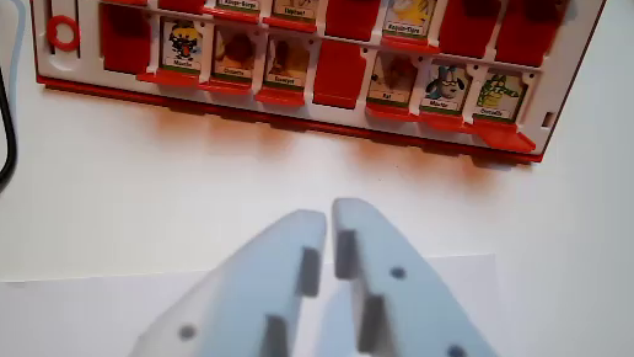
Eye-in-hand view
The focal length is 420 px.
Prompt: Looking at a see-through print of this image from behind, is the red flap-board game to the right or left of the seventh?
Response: Right.

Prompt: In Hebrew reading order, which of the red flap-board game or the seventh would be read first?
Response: The seventh.

